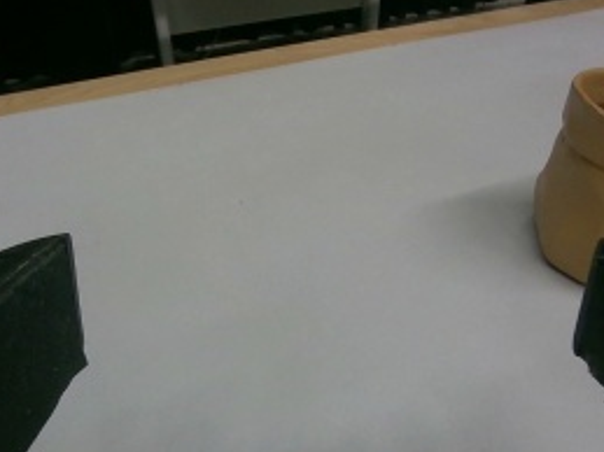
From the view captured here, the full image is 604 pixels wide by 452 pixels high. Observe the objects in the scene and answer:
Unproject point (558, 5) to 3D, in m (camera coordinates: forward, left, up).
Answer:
(0.608, -0.300, 0.258)

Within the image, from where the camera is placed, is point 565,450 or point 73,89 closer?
point 565,450

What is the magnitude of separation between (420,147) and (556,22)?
295 millimetres

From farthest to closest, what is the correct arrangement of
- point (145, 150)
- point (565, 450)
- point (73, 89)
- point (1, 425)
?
1. point (73, 89)
2. point (145, 150)
3. point (565, 450)
4. point (1, 425)

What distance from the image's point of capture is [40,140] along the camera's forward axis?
0.348 meters

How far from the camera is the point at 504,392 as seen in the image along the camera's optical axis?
0.191 metres

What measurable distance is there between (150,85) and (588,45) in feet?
1.303

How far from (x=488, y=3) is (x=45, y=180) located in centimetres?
259.8

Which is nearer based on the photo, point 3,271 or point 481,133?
point 3,271

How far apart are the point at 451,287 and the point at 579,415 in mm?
71

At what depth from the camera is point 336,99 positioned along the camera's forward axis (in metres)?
0.390

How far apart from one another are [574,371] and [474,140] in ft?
0.583

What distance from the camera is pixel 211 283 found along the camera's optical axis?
0.238 m

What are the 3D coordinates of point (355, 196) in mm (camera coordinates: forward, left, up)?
(291, -30, 16)

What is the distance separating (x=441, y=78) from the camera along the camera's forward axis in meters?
0.416

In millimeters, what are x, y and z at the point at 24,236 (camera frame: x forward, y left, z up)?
(267, 151, -6)

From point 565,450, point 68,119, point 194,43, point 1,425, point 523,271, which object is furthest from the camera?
point 194,43

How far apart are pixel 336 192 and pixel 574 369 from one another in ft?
0.487

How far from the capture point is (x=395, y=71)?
0.429 meters

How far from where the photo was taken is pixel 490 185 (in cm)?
29.6

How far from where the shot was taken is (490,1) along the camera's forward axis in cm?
245.3

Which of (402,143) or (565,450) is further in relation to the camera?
(402,143)

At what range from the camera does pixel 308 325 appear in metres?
0.217
